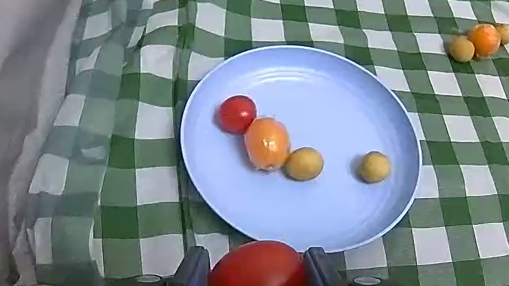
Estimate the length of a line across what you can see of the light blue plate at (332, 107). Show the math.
True span ≈ 19.6 cm
Opposite edges: (182, 117), (418, 177)
Span in pixels = √((418 - 182)² + (177 - 117)²) = 244 px
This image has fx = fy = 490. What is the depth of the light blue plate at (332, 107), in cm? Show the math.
Depth = focal length × true span / span in pixels = 490 × 19.6 / 244 = 39.4 cm
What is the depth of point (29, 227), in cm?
29.3
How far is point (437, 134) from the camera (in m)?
0.430
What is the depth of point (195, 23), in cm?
44.2
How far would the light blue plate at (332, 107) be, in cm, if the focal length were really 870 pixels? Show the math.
Depth = focal length × true span / span in pixels = 870 × 19.6 / 244 = 69.9 cm
